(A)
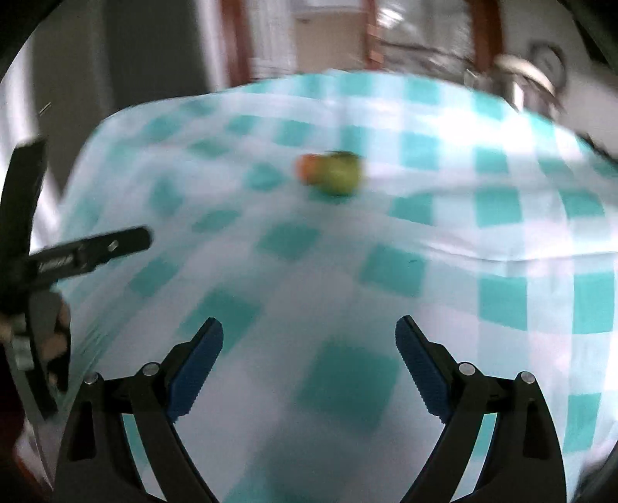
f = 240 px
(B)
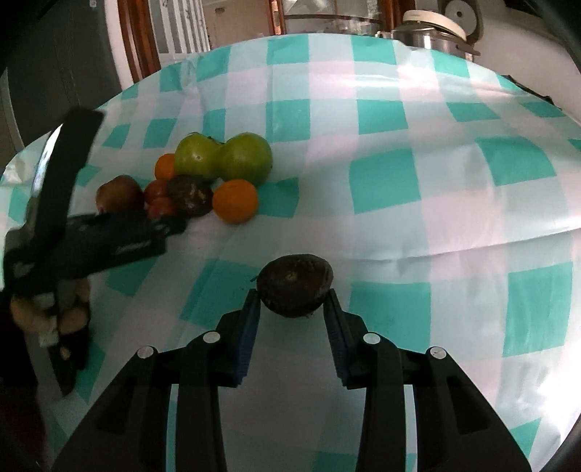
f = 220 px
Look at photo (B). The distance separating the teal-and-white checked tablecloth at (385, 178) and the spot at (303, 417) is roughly 16.8 cm.
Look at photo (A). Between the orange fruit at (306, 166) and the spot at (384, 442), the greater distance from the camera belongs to the orange fruit at (306, 166).
